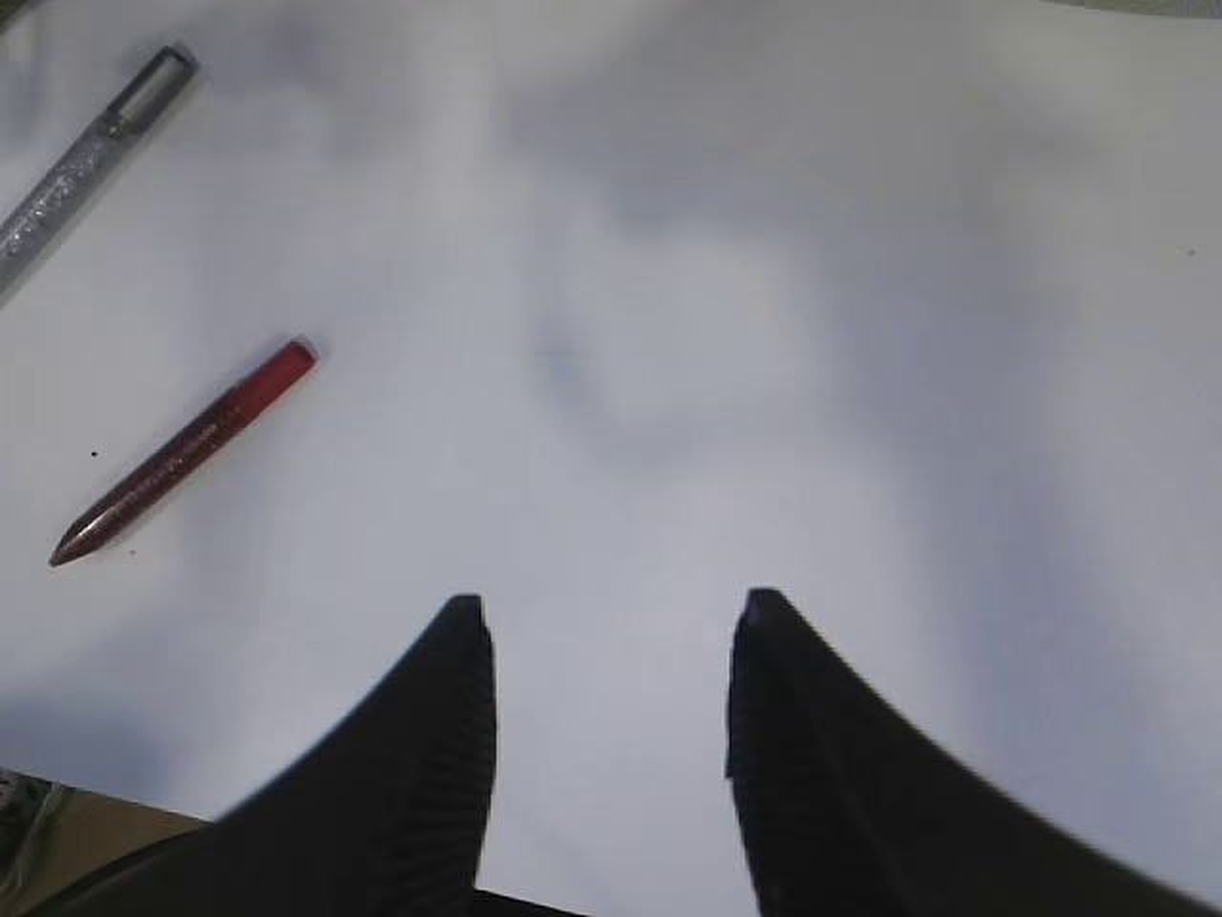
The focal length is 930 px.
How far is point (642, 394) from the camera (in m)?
0.340
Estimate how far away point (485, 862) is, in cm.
36.6
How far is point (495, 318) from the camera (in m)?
0.344
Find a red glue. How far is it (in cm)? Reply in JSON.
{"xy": [182, 457], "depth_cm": 35.2}
